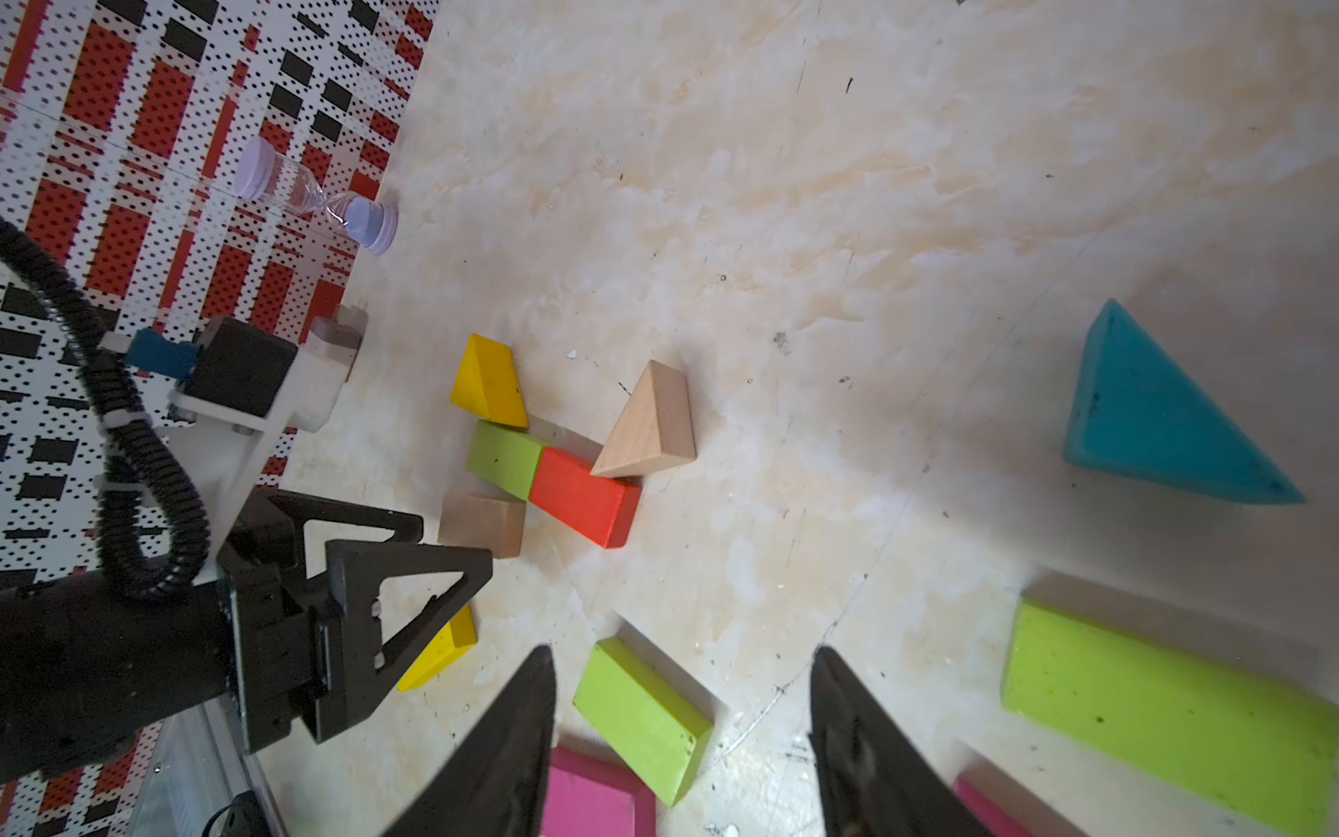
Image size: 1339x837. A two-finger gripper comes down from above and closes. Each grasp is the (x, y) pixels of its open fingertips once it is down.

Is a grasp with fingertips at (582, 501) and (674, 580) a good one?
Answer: No

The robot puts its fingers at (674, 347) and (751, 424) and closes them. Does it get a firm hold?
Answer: No

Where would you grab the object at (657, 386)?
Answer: [[612, 496], [701, 361]]

